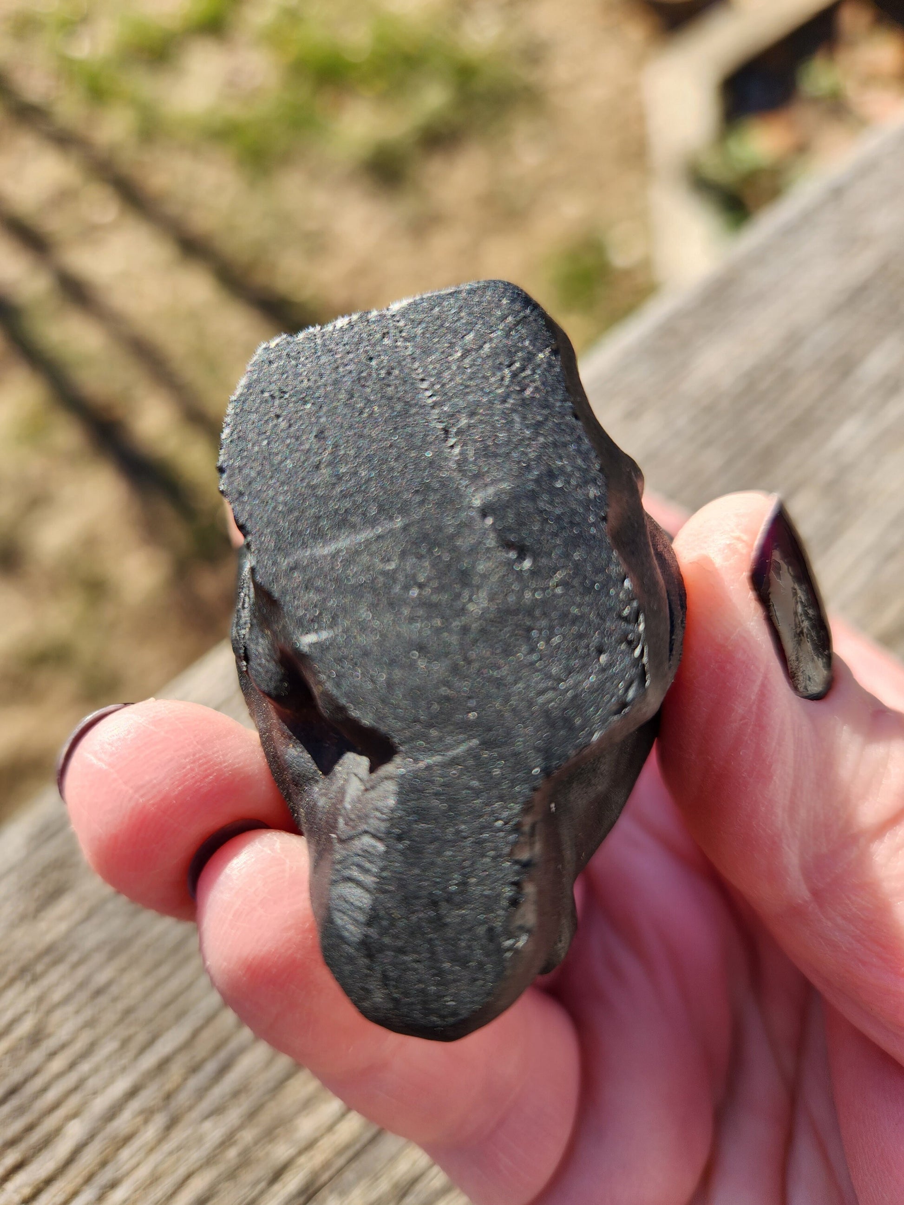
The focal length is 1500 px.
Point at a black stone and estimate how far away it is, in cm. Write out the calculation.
Position in the image: (444, 636)
Edge pixels: (426, 299), (462, 1034)
Size in the image = sqrt((462 - 426)^2 + (1034 - 299)^2) = 736 px
Real size: about 6.1 cm
Depth = focal length * real size / size in the image = 1500 * 6.1 / 736 = 12.4 cm
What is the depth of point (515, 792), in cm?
12.2
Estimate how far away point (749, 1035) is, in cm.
16.7
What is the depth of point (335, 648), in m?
0.125
